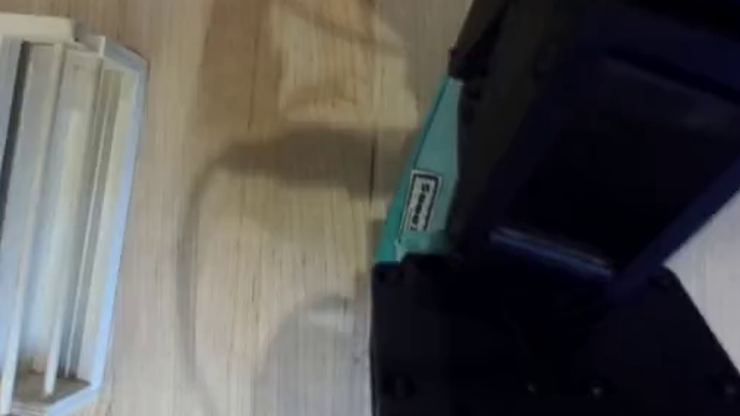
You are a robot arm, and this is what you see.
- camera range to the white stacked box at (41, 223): 26 cm.
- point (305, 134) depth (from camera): 28 cm.
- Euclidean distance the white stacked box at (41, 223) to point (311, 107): 14 cm.
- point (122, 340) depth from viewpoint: 29 cm.
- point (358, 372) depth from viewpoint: 28 cm.
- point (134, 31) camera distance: 29 cm.
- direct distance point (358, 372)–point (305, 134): 13 cm.
